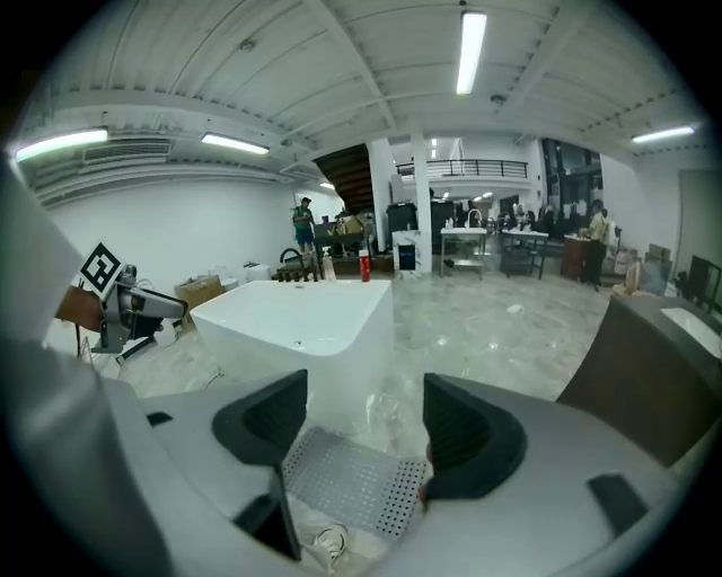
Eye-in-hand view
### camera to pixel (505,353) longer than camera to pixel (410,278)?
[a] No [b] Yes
[a] No

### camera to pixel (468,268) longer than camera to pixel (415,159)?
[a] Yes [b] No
[a] Yes

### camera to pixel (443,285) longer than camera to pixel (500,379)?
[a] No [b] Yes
[b] Yes

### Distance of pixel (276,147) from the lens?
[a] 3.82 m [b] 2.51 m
[b] 2.51 m

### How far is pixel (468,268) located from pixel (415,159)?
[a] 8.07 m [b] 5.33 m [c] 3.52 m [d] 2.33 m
[d] 2.33 m

